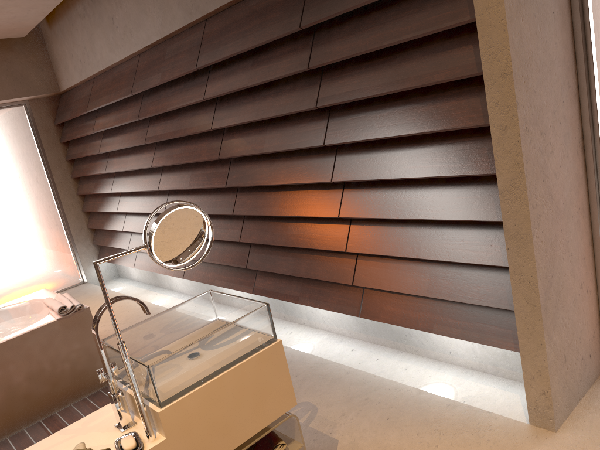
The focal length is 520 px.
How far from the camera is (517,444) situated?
1918 millimetres

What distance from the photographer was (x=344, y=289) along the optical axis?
2936mm

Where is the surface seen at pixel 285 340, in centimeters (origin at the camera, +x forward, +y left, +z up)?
(337, 9, -75)

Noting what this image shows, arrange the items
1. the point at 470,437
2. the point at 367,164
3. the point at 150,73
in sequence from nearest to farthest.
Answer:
the point at 470,437 < the point at 367,164 < the point at 150,73

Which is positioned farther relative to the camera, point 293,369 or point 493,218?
point 293,369

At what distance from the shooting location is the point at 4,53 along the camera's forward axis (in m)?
4.90

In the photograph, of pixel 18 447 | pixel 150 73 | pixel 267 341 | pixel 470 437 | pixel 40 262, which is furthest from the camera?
pixel 40 262

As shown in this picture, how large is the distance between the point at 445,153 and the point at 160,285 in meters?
3.70

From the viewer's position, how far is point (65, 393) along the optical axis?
2.97 metres

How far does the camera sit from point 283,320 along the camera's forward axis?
3.69m

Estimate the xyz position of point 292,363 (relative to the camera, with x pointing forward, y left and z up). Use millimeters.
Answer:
(2896, 44, -772)

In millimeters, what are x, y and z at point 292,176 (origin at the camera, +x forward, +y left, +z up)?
(2891, 41, 272)

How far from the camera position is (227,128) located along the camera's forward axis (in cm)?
334

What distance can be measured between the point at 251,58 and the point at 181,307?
5.58 feet

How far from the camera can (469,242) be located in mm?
2207

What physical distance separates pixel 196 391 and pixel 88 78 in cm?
408

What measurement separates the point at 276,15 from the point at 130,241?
9.95ft

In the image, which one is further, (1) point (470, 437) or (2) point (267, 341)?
(1) point (470, 437)

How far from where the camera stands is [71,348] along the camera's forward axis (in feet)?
9.79

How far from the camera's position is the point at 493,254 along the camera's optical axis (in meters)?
2.11

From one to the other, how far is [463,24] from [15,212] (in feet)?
15.9

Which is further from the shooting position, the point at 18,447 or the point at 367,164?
the point at 18,447

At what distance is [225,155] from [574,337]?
218 centimetres
